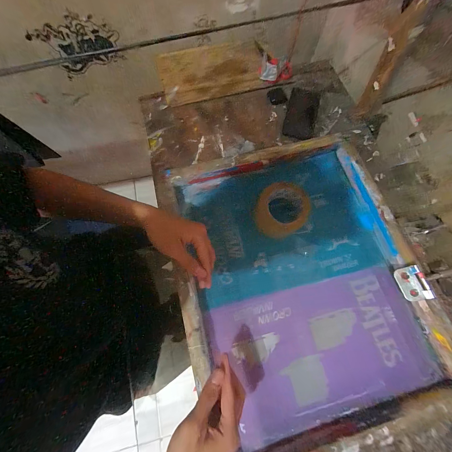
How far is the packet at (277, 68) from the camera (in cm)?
59.4
